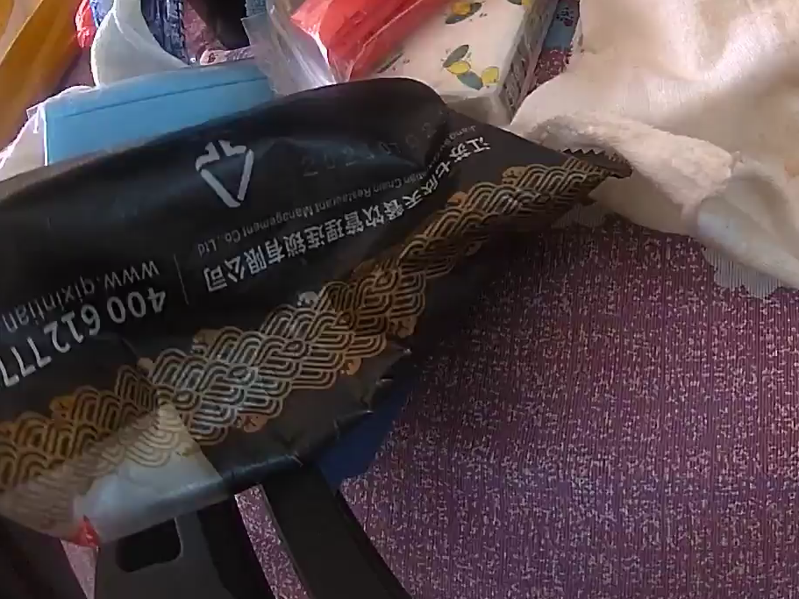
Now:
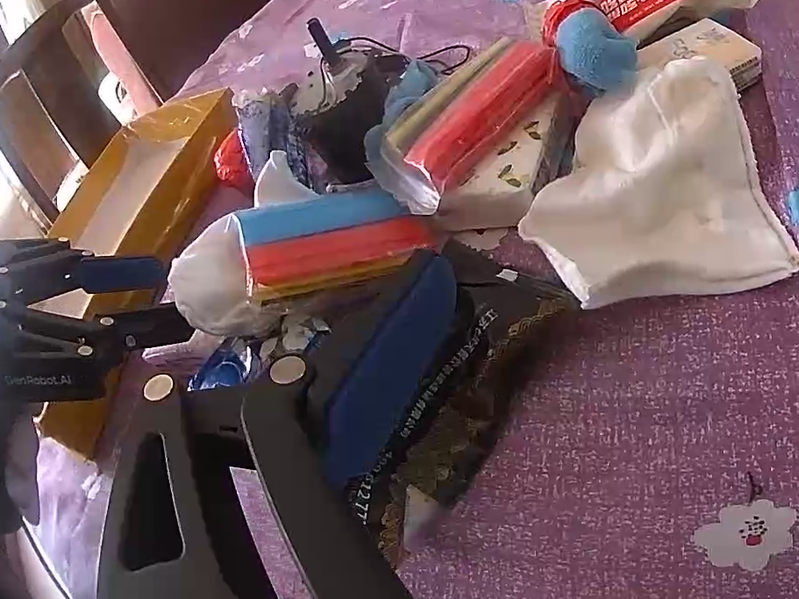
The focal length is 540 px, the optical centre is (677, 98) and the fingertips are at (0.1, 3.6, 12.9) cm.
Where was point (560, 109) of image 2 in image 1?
out of view
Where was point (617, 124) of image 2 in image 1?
out of view
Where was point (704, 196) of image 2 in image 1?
out of view
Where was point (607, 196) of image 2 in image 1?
[657, 119]
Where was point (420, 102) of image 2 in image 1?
out of view
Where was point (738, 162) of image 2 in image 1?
out of view
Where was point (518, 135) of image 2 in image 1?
out of view
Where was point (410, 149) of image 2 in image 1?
[304, 0]
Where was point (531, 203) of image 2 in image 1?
[512, 117]
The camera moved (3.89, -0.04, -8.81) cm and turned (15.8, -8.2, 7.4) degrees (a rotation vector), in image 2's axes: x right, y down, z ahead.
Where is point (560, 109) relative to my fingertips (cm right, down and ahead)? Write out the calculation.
Same point in image 1: out of view, so can't triangulate
Estimated depth ≈ 24.1 cm
Right of the camera = (x − centre x) × depth ÷ focal length = (560 − 677) × 24.1 ÷ 540 = -5.2 cm
Down from the camera = (y − centre y) × depth ÷ focal length = (109 − 98) × 24.1 ÷ 540 = 0.5 cm
From the fingertips = (right, down, depth) − fingertips = (-5.2, 0.5, 24.1) − (0.1, 3.6, 12.9) = (-5.3, -3.1, 11.2) cm
Between the fingers? no
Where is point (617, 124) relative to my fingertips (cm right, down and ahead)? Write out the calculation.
Same point in image 1: out of view, so can't triangulate
Estimated depth ≈ 21.5 cm
Right of the camera = (x − centre x) × depth ÷ focal length = (617 − 677) × 21.5 ÷ 540 = -2.4 cm
Down from the camera = (y − centre y) × depth ÷ focal length = (124 − 98) × 21.5 ÷ 540 = 1.0 cm
From the fingertips = (right, down, depth) − fingertips = (-2.4, 1.0, 21.5) − (0.1, 3.6, 12.9) = (-2.5, -2.6, 8.6) cm
Between the fingers? no
